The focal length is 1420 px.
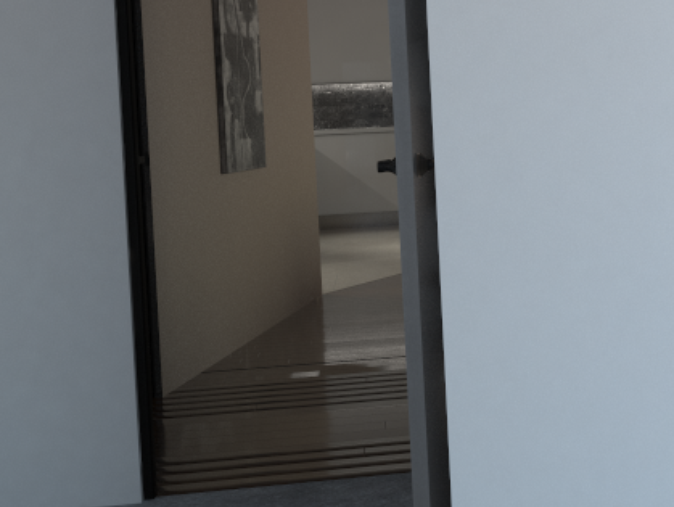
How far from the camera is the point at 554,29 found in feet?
9.04

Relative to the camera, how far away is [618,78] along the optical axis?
9.00ft

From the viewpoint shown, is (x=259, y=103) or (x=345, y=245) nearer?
(x=259, y=103)

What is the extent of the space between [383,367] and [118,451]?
82.9 inches

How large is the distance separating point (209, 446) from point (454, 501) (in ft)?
7.55

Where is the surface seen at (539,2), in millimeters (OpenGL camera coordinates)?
(389, 492, -2756)

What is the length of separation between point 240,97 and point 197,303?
1.22 meters

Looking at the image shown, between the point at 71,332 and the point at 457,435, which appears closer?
the point at 457,435

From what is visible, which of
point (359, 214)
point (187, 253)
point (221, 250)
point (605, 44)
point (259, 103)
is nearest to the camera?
point (605, 44)

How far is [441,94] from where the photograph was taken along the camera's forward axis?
2810mm

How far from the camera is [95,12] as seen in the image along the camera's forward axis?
4.29 m

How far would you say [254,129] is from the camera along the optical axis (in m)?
7.56

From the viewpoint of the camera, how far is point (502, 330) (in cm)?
283

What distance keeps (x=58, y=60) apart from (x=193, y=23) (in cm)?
241

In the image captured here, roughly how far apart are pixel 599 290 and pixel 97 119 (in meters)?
1.99

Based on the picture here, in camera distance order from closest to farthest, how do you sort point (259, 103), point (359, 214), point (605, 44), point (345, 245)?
point (605, 44) < point (259, 103) < point (345, 245) < point (359, 214)

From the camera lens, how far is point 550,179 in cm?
279

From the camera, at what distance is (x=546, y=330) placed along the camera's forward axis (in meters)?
2.82

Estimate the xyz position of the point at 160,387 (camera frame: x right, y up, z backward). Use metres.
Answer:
(-0.69, -0.53, -6.10)

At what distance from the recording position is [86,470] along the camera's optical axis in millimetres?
4416

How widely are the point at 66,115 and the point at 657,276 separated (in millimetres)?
2125

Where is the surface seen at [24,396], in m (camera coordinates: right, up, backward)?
(-0.86, -0.40, -4.40)

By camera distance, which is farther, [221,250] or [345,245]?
[345,245]
